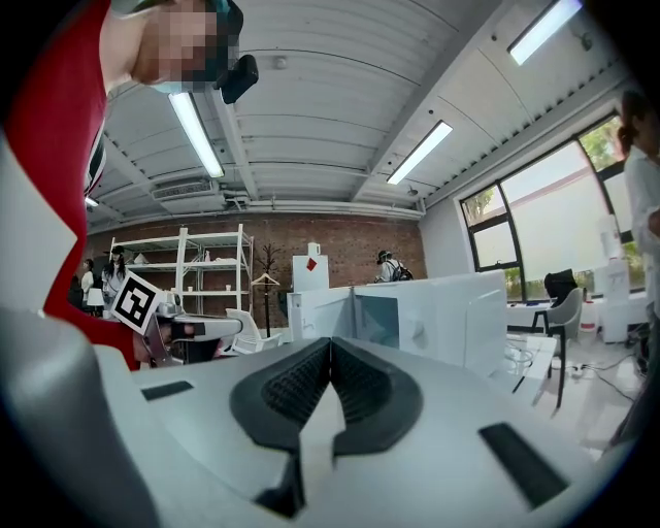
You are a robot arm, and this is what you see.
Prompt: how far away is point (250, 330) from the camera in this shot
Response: 1.43m

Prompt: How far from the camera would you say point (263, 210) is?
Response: 2.65m

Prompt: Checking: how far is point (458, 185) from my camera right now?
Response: 2.33m

